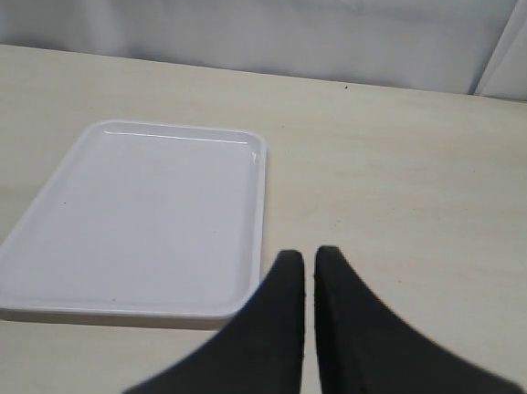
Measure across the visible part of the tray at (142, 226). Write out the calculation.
Real size ≈ 20.2 cm
Edges: (23, 216), (261, 222)
Size in the image = √((261 − 23)² + (222 − 216)²) = 238 px
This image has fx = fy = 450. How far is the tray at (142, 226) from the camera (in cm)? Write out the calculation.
Distance = focal length × real size ÷ size in the image = 450 × 20.2 ÷ 238 = 38.2 cm
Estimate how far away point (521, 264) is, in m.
0.419
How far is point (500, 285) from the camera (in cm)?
39.3
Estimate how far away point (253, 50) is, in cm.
72.1
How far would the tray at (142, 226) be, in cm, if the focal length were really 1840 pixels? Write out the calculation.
Distance = focal length × real size ÷ size in the image = 1840 × 20.2 ÷ 238 = 156.2 cm
